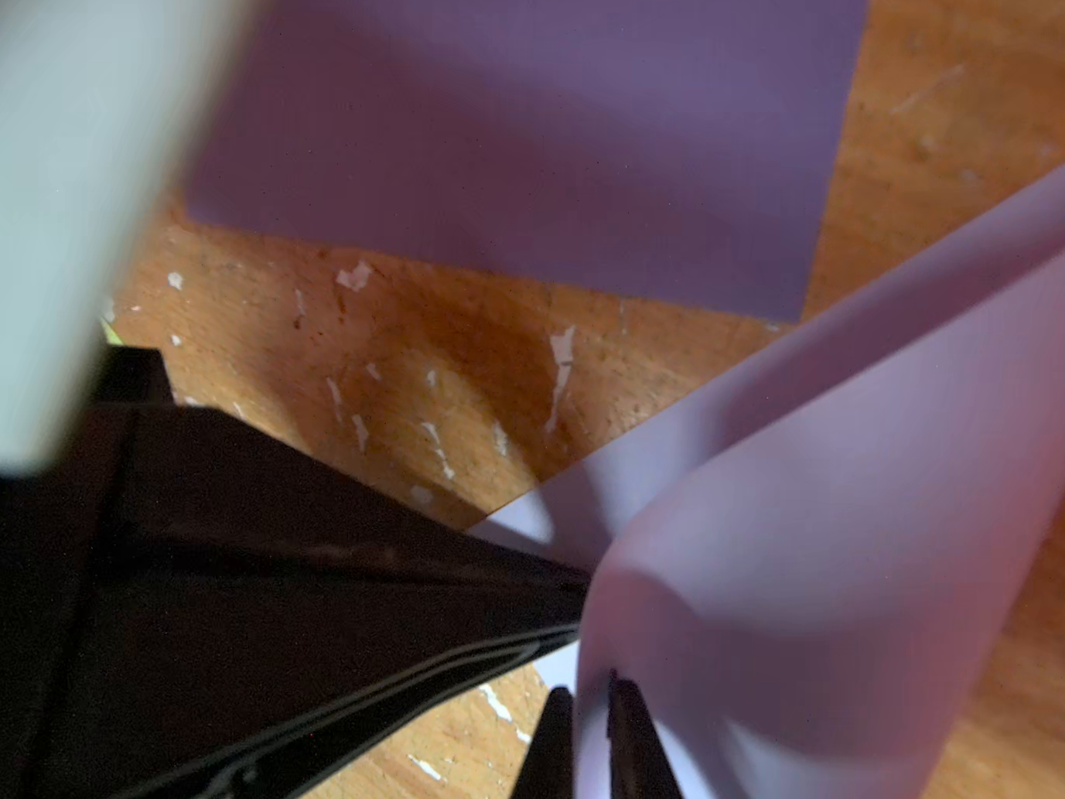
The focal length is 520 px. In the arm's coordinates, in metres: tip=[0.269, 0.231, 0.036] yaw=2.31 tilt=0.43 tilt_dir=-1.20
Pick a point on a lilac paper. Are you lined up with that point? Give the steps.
Lilac paper: at (563, 123)
Going straight down, the gripper lands at: (608, 687)
Error right in the picture ≈ -0.016 m
Error up in the picture ≈ 0.094 m
Picture right, in the arm's axes = (cos(yaw), sin(yaw)) = (cos(2.31), sin(2.31)) = (-0.674, 0.739)
Picture up, in the arm's axes = (-sin(yaw), cos(yaw)) = (-0.739, -0.674)
Move = error right × picture right + error up × picture up = -0.016 × (-0.674, 0.739) + 0.094 × (-0.739, -0.674) = (-0.059, -0.075) m
Goal = tip + move = (0.269, 0.231) + (-0.059, -0.075) = (0.210, 0.156) m
Length of the move = √((-0.059)² + (-0.075)²) = 0.095 m
Lined up (within 0.02 m)? 0.095 ≥ 0.02, so no
